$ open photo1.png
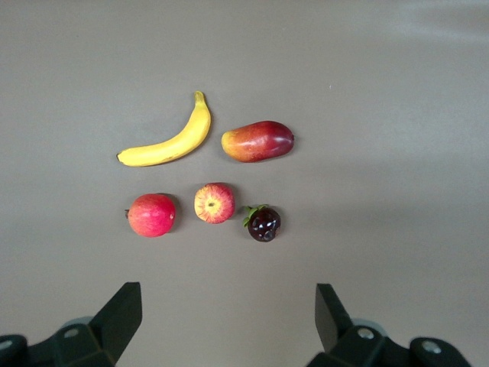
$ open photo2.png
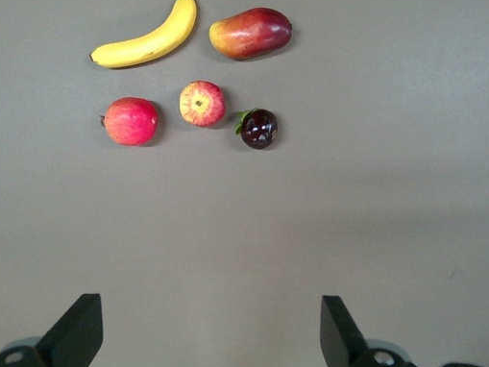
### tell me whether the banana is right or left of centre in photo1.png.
Left.

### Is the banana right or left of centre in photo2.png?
Left.

